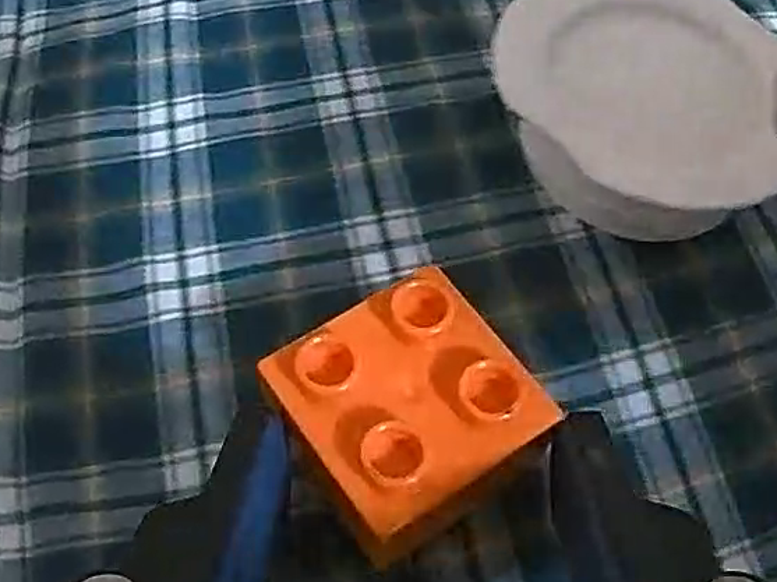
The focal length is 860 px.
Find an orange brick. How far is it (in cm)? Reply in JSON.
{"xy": [415, 411], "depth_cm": 11.3}
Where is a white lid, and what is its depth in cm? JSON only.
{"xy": [639, 71], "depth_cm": 16.2}
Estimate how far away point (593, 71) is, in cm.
16.1
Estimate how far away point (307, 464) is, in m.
0.118
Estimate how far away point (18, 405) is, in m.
0.135
